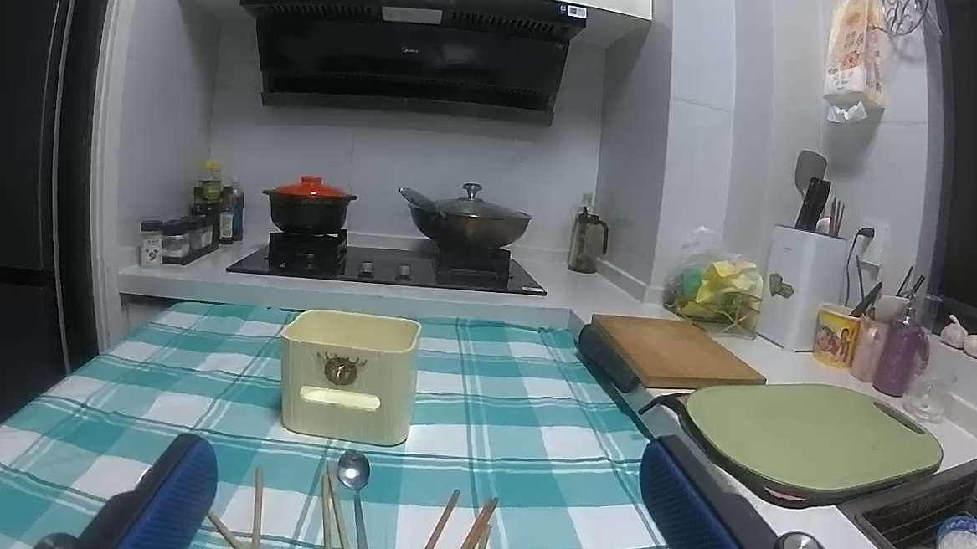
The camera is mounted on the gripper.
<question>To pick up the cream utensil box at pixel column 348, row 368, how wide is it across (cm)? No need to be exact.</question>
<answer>16 cm</answer>
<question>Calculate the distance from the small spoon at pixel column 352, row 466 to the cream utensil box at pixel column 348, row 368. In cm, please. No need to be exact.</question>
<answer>11 cm</answer>
